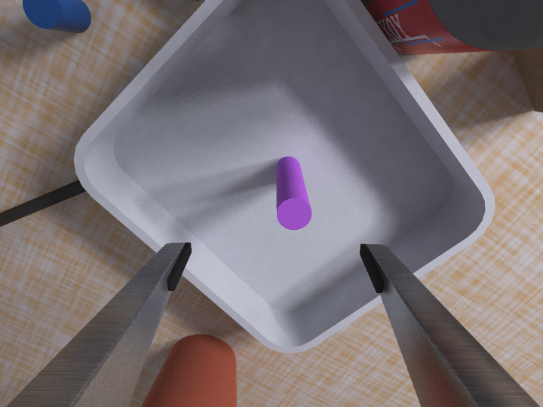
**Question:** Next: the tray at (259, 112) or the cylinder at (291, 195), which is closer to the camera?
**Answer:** The cylinder.

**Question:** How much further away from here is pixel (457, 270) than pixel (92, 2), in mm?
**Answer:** Approx. 67 millimetres.

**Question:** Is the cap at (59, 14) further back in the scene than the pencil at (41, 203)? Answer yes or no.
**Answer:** No.

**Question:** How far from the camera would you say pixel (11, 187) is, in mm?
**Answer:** Approx. 247 millimetres.

